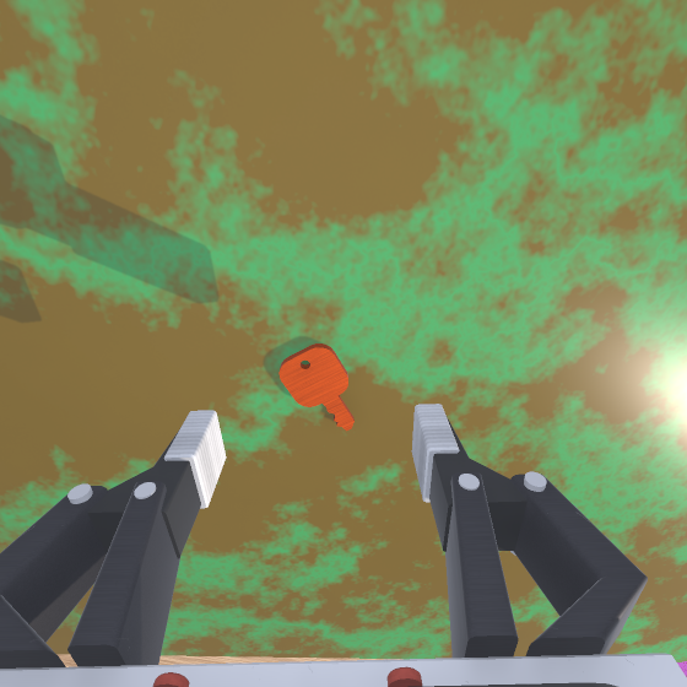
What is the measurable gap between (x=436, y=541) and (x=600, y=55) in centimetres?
21.6

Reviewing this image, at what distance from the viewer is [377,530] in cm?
20.3

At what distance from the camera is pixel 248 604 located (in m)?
0.224

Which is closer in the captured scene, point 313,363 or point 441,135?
point 441,135

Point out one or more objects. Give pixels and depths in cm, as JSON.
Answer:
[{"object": "key", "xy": [318, 380], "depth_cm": 15.7}]

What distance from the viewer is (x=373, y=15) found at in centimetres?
10.9

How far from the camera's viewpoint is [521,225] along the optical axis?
0.453 feet

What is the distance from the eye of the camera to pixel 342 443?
0.579ft

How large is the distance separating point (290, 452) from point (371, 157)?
0.409ft

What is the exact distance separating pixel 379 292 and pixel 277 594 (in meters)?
0.185

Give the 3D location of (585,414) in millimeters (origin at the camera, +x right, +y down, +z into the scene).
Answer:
(110, 32, 178)

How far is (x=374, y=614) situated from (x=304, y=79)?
0.891ft

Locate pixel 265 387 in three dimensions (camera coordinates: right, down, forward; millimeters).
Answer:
(-32, 18, 161)

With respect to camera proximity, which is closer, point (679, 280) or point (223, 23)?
point (223, 23)

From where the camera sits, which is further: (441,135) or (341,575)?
(341,575)

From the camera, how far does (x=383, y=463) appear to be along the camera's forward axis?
0.183 m

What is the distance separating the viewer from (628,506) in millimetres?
208

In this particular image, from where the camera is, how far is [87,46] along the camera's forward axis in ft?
0.356
